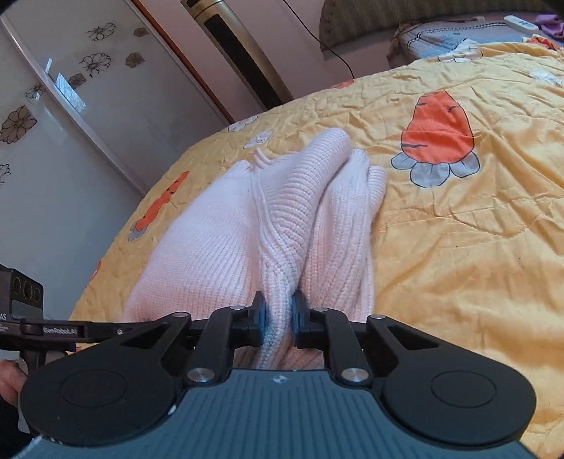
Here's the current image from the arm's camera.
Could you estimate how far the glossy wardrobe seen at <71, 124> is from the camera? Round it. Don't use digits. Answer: Seventy-seven centimetres
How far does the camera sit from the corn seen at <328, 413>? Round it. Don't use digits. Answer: Corn not visible
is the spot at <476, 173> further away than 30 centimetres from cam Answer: No
